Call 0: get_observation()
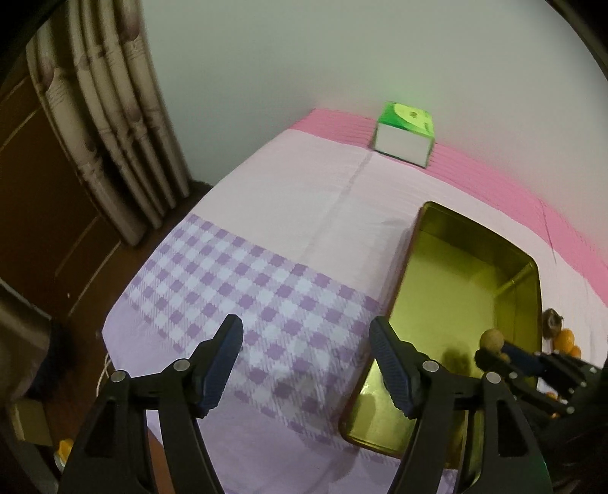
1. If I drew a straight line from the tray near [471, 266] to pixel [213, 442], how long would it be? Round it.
In the real scene, the tray near [471, 266] and pixel [213, 442] are separated by 32 centimetres, point to point.
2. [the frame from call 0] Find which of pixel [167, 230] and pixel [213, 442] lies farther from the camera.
Between pixel [167, 230] and pixel [213, 442], the more distant from the lens is pixel [167, 230].
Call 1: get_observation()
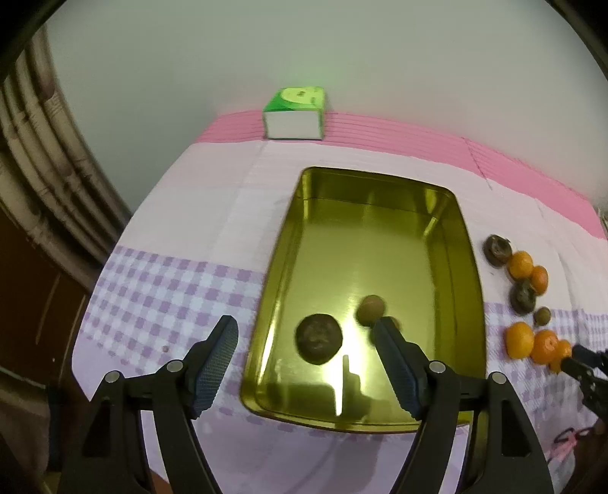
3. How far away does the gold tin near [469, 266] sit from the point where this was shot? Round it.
Measured from the camera, the gold tin near [469, 266] is 17 centimetres away.
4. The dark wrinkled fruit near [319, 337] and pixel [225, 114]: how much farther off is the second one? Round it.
Relative to the camera, pixel [225, 114] is deeper than the dark wrinkled fruit near [319, 337] by 28 centimetres.
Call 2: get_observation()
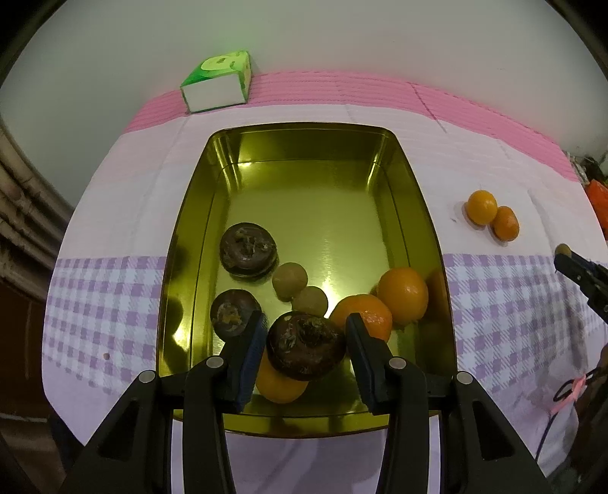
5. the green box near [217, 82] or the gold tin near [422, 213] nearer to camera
Comparing how far the green box near [217, 82] and the gold tin near [422, 213] are from the camera, the nearer is the gold tin.
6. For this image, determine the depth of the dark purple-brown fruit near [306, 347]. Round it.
The range from the camera to the dark purple-brown fruit near [306, 347] is 11 centimetres.
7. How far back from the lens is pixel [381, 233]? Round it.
Pixel [381, 233] appears at a camera distance of 19 centimetres.
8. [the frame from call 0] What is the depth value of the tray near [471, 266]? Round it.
From where the picture was taken, the tray near [471, 266] is about 23 centimetres away.
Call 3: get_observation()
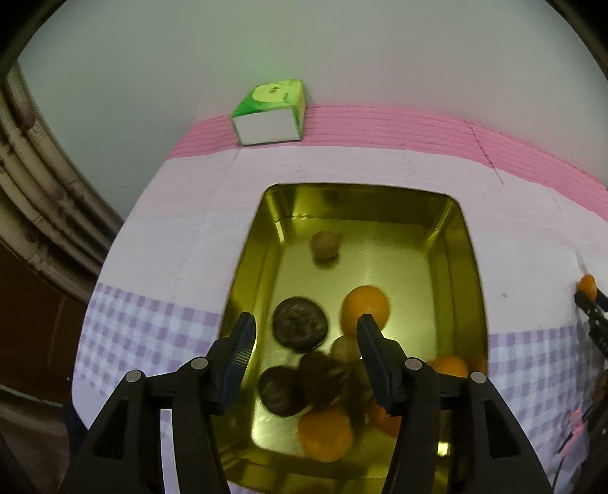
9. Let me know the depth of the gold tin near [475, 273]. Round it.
Measured from the camera, the gold tin near [475, 273] is 13 centimetres away.
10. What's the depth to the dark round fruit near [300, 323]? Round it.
The scene depth at the dark round fruit near [300, 323] is 16 centimetres.
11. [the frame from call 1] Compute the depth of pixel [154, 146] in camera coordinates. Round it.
Pixel [154, 146] is at a depth of 55 centimetres.
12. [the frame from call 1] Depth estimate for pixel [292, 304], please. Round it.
Pixel [292, 304] sits 20 centimetres from the camera.
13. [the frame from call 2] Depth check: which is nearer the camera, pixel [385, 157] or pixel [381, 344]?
Out of pixel [385, 157] and pixel [381, 344], closest to the camera is pixel [381, 344].
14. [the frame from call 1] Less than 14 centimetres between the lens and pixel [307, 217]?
nope
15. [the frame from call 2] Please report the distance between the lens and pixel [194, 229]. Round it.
Relative to the camera, pixel [194, 229] sits at a depth of 17 centimetres.
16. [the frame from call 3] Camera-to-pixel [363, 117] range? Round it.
In camera coordinates, pixel [363, 117] has a depth of 33 centimetres.
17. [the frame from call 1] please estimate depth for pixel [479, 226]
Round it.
The scene depth at pixel [479, 226] is 25 centimetres.
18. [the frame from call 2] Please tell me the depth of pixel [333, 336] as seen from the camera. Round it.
The distance between the lens and pixel [333, 336] is 11 centimetres.
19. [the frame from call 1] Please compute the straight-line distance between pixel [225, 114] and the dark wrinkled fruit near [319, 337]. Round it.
distance from pixel [225, 114] to the dark wrinkled fruit near [319, 337] is roughly 52 centimetres
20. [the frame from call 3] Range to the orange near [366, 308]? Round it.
The camera sees the orange near [366, 308] at a depth of 15 centimetres.
